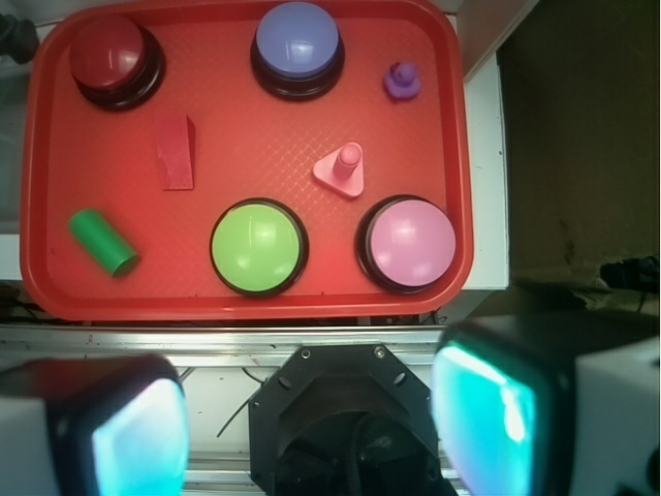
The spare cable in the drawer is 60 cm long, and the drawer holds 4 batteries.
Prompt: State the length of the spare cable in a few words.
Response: 60 cm long

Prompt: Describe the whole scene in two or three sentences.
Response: A red tray holds four round domed buttons with dark bases, along with a few small toy-like pieces, including a green cylinder and a pink triangular piece with a peg. The tray sits on a white surface, with a metal rail and a black mount below it. Two dark gripper fingers with glowing bluish-green pads reach in from the bottom corners.

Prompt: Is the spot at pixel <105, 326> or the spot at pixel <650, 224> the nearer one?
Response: the spot at pixel <650, 224>

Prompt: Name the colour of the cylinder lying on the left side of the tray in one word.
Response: Green

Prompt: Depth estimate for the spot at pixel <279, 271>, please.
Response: 26.6 cm

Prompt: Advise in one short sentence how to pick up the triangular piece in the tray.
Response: Grip it gently by the peg standing up from its base.

